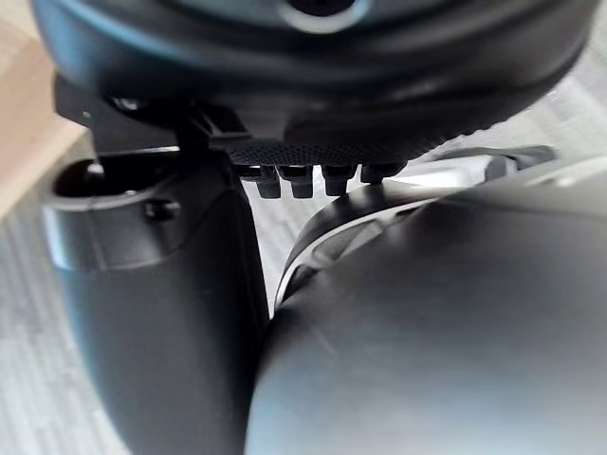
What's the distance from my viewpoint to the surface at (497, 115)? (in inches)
The surface at (497, 115) sits about 2.4 inches away.
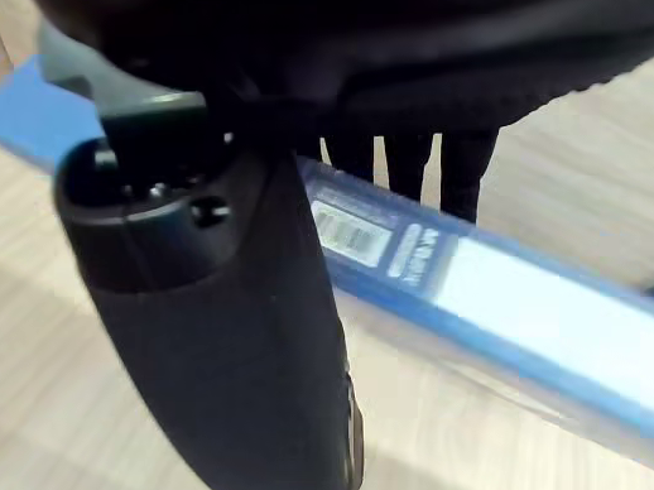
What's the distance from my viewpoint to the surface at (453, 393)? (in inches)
The surface at (453, 393) sits about 11.6 inches away.
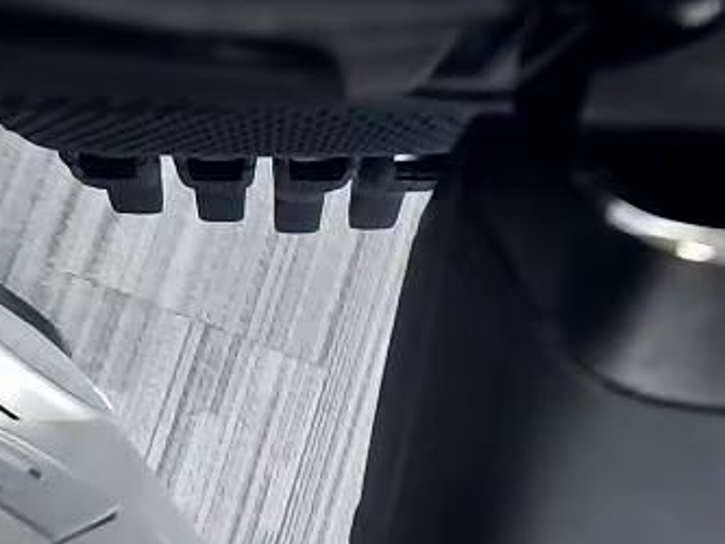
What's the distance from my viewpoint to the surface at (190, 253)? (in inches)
The surface at (190, 253) sits about 25.0 inches away.
